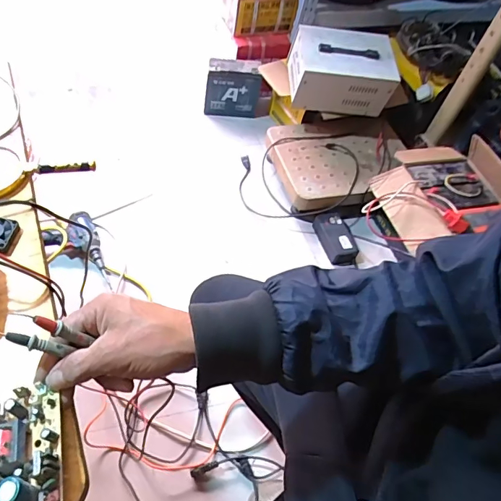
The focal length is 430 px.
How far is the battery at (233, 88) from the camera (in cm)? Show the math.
Edges: (205, 89), (270, 89)
Physical span ≈ 22.4 cm
Span in the image = 270 - 205 = 65 px
Distance = focal length * physical span / span in the image = 430 * 22.4 / 65 = 148.2 cm
